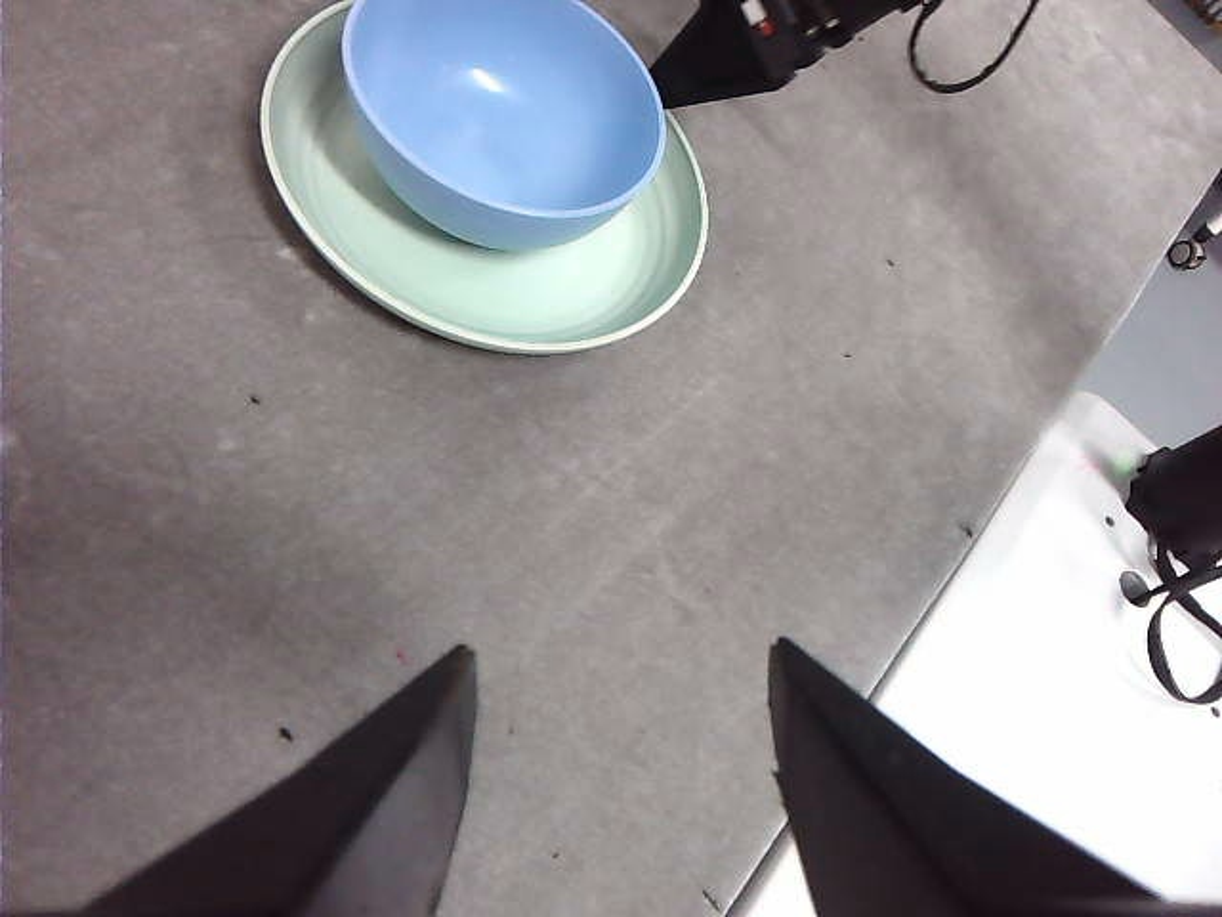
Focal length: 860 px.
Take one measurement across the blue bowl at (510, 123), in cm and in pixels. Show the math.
Physical span ≈ 13.4 cm
Opposite edges: (359, 125), (663, 125)
Apparent span = 663 - 359 = 304 px
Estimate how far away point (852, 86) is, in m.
0.555
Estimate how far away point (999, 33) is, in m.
0.654
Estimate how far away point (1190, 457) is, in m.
0.475
